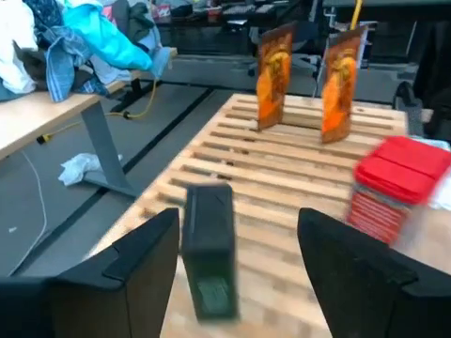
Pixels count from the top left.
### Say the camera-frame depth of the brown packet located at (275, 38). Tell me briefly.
Looks like 35.0 cm.

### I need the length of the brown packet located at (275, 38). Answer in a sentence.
I'd put the brown packet located at (275, 38) at 11.9 cm.

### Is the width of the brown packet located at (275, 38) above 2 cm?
Yes.

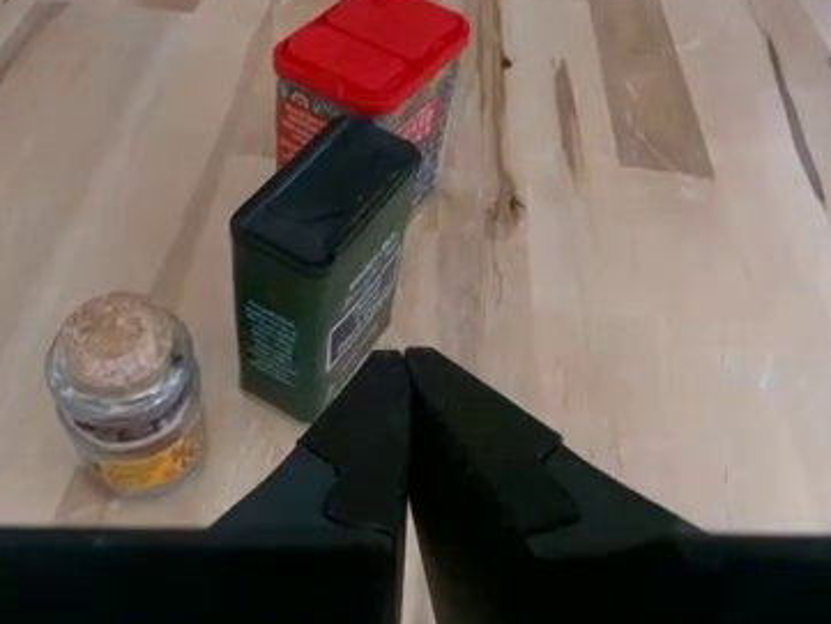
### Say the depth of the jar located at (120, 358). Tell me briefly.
Looks like 19.3 cm.

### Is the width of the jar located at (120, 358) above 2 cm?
Yes.

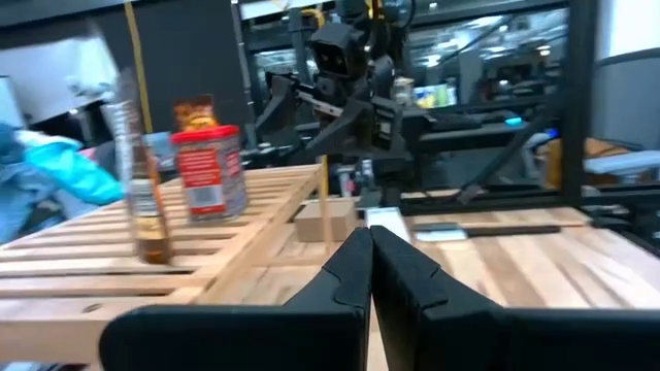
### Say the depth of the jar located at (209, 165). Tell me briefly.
Looks like 28.0 cm.

